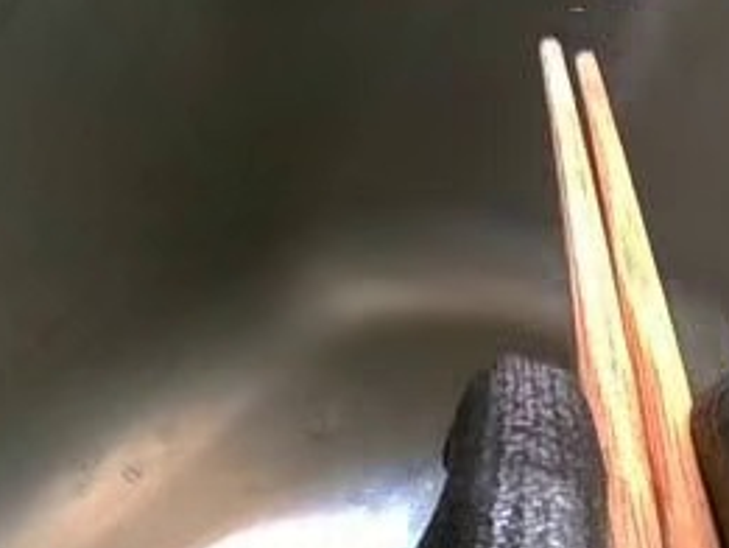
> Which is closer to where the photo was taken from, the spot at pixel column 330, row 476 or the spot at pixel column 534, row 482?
spot at pixel column 534, row 482
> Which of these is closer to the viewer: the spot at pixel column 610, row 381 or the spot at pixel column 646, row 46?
spot at pixel column 610, row 381
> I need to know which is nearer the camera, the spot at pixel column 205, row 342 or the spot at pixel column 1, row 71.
spot at pixel column 1, row 71
